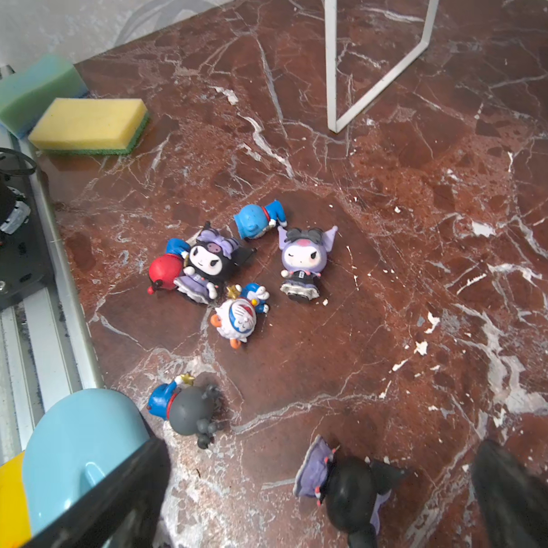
Along the gripper's own axes, the black-eared figurine near x=347, y=488 is offset from the fingertips by 19 millimetres to the right, 95 millimetres down and 45 millimetres forward.
